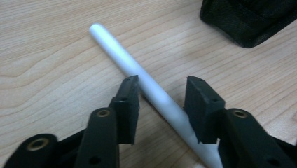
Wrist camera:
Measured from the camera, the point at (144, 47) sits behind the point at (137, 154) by 31 mm.
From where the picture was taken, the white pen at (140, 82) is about 95 mm away.
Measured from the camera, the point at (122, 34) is 133 mm away.
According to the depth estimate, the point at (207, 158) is 81 mm from the camera.
